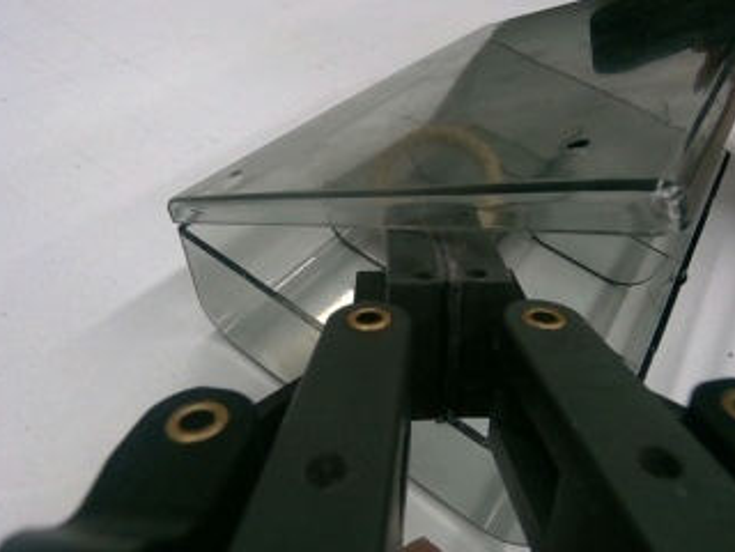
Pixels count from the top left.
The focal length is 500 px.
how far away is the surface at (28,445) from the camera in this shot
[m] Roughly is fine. 0.14 m
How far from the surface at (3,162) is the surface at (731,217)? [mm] 340 mm
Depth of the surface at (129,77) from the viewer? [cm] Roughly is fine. 26 cm
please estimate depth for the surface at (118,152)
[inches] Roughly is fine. 9 in
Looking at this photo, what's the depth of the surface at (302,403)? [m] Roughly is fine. 0.06 m
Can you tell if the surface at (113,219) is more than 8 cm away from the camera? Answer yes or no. yes
